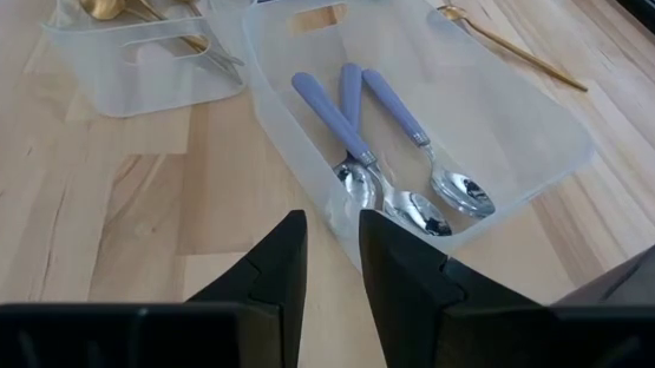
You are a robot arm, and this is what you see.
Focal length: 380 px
What's the distance from the claw tips to the silver spoon seen at (x=407, y=207)?
0.157 meters
